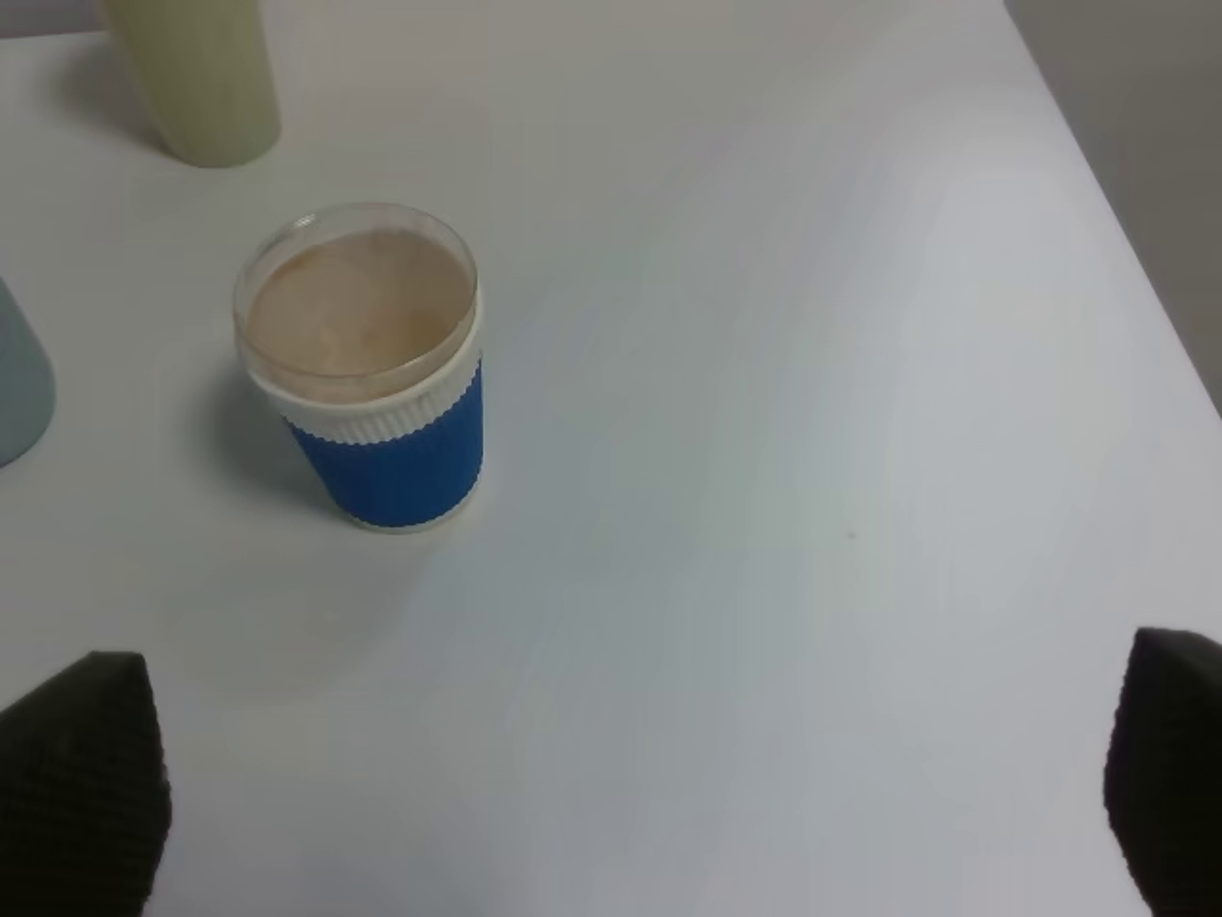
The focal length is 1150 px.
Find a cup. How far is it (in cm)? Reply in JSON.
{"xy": [392, 438], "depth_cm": 34.4}
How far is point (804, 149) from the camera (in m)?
0.524
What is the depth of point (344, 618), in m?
0.379
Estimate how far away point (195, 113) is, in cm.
49.1
